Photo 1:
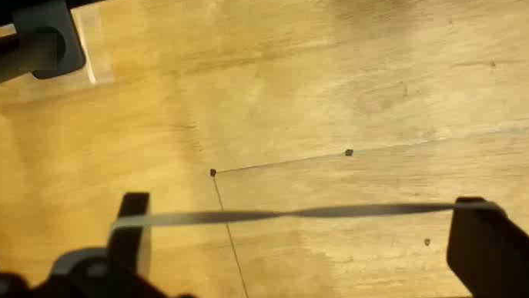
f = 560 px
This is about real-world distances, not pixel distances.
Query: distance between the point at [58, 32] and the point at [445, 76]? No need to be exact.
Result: about 28 cm
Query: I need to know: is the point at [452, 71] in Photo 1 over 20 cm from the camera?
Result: yes
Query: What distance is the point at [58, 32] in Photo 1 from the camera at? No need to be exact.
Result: about 41 cm
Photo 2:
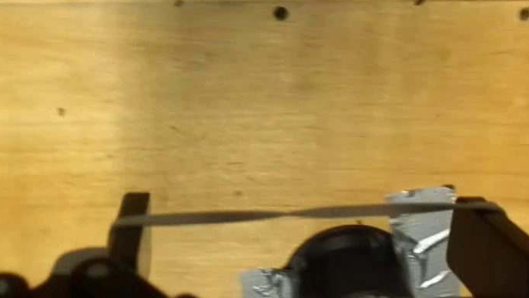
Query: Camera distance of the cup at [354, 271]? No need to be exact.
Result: about 41 cm
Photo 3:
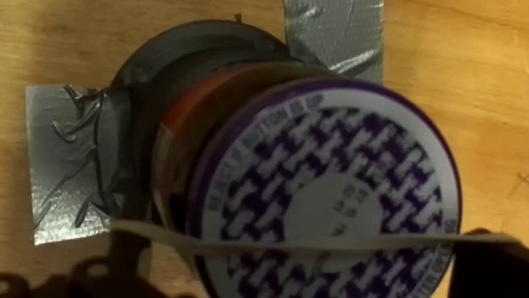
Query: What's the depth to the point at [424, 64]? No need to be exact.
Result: about 29 cm
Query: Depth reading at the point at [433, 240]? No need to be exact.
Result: about 14 cm
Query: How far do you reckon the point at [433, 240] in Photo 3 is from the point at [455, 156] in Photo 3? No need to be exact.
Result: about 17 cm
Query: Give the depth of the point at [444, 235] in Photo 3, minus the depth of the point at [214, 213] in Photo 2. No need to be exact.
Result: -28 cm
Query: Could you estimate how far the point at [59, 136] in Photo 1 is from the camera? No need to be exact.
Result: about 45 cm
